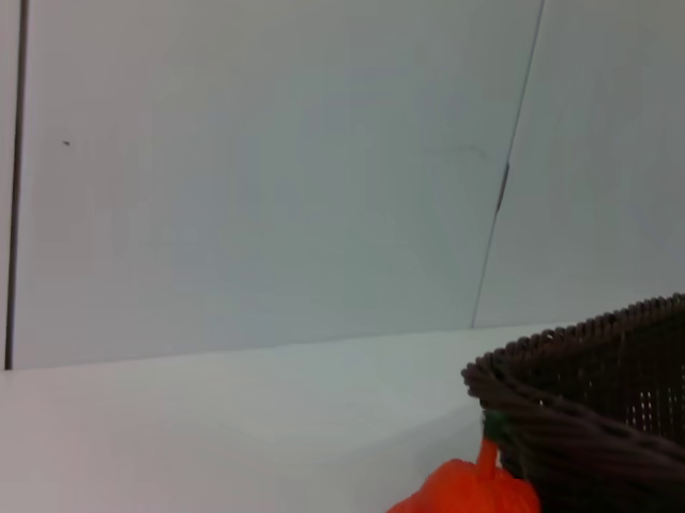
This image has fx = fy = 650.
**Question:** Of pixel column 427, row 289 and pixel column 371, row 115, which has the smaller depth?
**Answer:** Pixel column 371, row 115.

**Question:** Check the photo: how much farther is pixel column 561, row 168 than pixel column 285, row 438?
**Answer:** 15.9 centimetres.

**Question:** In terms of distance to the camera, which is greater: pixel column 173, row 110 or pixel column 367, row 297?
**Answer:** Pixel column 367, row 297.

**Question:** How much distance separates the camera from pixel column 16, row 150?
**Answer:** 41.0 centimetres.

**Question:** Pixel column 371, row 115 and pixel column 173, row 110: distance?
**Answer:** 15.2 centimetres.

